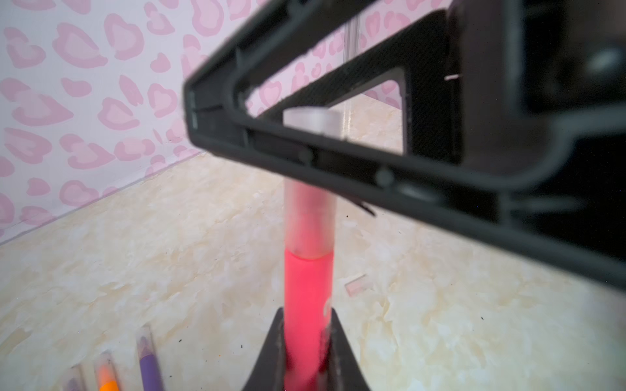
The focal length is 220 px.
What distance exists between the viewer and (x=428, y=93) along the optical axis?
0.078 m

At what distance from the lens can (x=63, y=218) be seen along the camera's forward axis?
44.0cm

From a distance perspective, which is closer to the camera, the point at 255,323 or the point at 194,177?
the point at 255,323

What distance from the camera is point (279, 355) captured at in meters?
0.061

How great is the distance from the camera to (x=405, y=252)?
333mm

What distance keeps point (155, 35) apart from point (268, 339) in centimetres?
56.0

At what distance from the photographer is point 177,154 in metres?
0.552

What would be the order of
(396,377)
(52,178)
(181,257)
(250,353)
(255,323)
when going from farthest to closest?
(52,178)
(181,257)
(255,323)
(250,353)
(396,377)

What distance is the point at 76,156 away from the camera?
43.9cm

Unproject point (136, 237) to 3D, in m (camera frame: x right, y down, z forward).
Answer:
(-0.302, 0.070, 0.394)

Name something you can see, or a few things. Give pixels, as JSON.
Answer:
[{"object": "small clear plastic cap", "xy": [309, 216]}, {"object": "slim pink felt-tip pen", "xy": [308, 287]}]

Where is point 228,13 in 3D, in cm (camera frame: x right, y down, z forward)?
(-16.5, -36.7, 47.3)

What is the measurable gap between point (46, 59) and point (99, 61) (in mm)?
68

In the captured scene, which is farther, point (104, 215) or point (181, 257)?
point (104, 215)

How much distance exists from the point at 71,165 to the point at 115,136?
0.314 feet

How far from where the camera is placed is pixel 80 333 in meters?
0.295

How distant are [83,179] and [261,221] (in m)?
0.405

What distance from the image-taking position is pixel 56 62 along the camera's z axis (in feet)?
1.201
